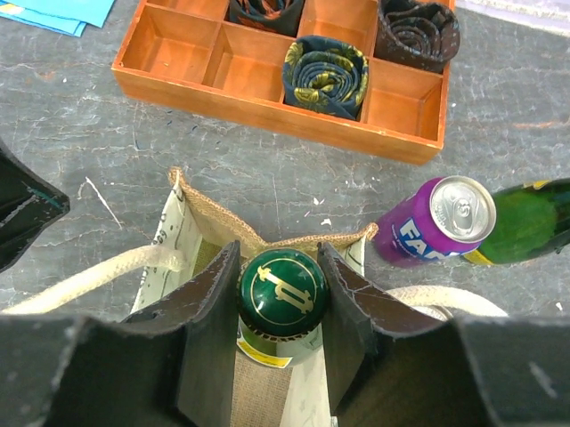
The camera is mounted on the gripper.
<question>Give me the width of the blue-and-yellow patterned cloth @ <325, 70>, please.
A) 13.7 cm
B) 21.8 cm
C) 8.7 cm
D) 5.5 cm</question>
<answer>C)</answer>
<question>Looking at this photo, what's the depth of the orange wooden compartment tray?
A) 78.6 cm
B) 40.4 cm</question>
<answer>B)</answer>
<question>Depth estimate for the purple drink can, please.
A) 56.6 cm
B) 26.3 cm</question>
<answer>B)</answer>
